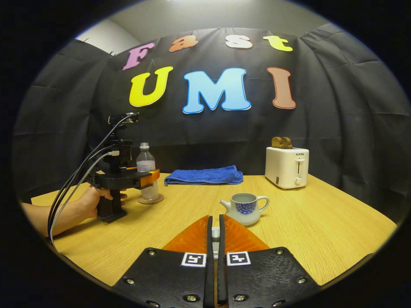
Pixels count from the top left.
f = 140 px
- i need the depth for the teapot at pixel [246, 207]
[1] 24 cm
[2] 14 cm
- [1]
- Using depth, how far is point [131, 240] from the teapot at pixel [246, 207]?
[1] 39 cm
[2] 24 cm
- [2]
- What's the distance from my viewpoint to point [303, 200]?
[1] 31 cm
[2] 14 cm
- [1]
